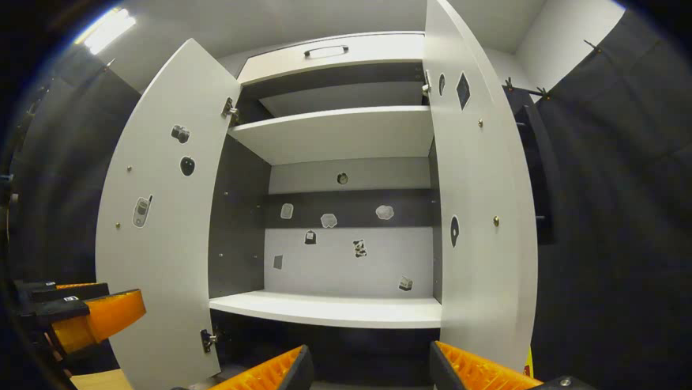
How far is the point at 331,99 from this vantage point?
638mm

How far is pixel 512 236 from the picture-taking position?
0.129 metres

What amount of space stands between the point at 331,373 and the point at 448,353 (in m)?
0.467

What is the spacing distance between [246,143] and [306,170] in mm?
239

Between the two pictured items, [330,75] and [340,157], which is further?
[340,157]

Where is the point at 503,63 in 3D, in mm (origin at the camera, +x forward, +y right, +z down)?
(1374, 1135, -1195)

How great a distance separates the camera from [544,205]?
2.103 feet

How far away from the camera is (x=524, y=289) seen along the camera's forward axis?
109mm

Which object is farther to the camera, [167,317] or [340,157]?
[340,157]

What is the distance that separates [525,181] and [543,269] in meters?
0.721

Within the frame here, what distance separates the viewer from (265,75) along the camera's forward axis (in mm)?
525

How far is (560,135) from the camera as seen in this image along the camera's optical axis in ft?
2.226

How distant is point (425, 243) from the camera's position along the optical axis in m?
0.658

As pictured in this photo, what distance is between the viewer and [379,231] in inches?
27.16

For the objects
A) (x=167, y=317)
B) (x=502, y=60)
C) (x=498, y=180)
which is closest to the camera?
(x=498, y=180)

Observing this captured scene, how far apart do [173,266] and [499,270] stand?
0.451 metres

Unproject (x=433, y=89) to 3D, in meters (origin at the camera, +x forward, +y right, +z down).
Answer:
(0.385, 0.145, -0.213)

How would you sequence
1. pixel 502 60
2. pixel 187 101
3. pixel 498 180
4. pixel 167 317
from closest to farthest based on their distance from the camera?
pixel 498 180 → pixel 167 317 → pixel 187 101 → pixel 502 60

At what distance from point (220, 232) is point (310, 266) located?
305mm

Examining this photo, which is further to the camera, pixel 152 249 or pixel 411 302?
pixel 411 302

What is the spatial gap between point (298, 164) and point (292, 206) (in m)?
0.156

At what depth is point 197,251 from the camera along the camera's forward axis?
40.2 centimetres

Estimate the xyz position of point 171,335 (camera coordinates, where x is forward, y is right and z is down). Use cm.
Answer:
(27.6, -30.3, 24.6)
